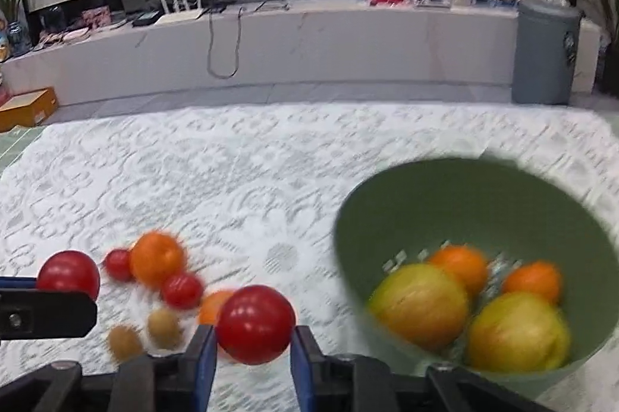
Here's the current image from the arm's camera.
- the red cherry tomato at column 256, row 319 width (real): 2.5 cm.
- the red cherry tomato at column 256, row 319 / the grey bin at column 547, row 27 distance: 162.2 cm.
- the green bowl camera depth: 32.4 cm.
